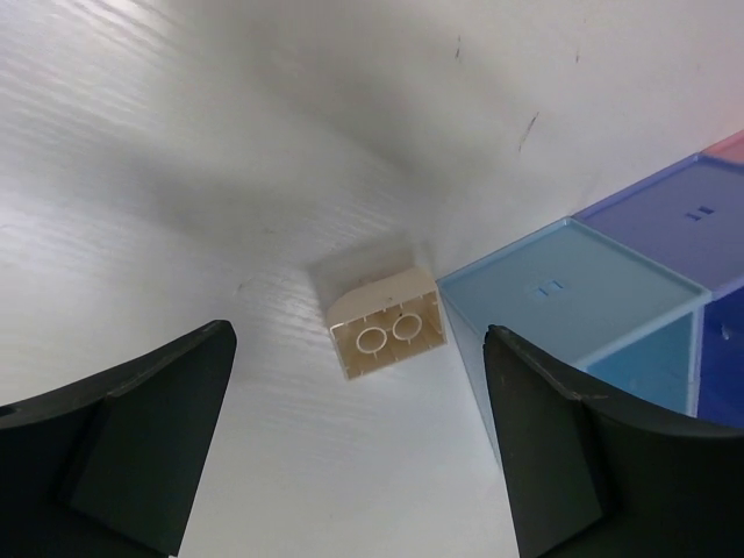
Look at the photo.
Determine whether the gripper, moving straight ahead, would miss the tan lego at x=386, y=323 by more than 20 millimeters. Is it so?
yes
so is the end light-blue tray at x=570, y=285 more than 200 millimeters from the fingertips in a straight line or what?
no
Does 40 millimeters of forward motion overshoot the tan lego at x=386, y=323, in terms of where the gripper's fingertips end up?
yes
